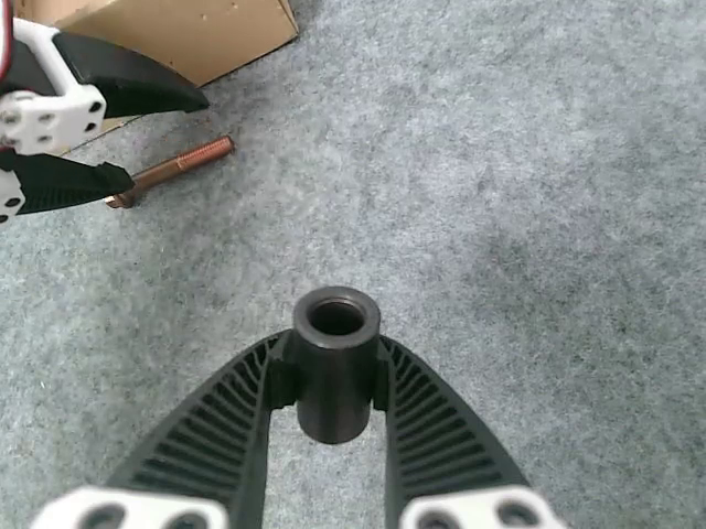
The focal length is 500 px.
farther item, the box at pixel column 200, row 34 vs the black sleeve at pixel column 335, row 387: The box.
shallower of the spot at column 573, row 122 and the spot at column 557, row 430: The spot at column 557, row 430.
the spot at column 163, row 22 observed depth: 9.6 inches.
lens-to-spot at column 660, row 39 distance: 8.8 inches.
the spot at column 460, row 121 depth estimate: 9.3 inches.
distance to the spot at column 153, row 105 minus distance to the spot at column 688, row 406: 1.2 inches.
